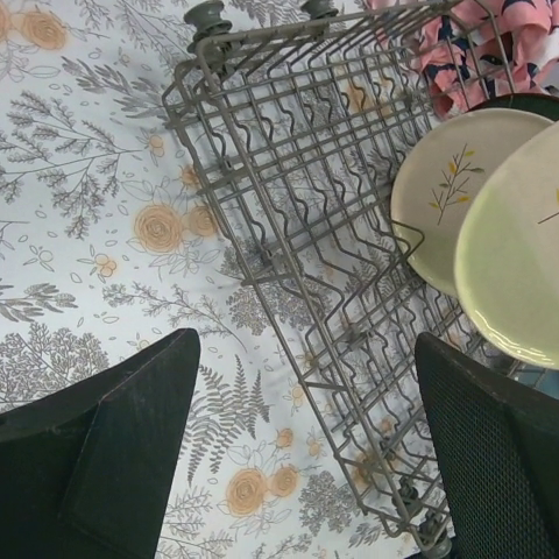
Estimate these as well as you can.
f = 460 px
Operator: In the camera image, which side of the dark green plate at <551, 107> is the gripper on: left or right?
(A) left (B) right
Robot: A
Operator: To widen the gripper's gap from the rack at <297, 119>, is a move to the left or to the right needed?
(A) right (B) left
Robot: A
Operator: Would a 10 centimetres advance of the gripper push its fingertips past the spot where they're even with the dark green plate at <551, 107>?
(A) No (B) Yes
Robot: A
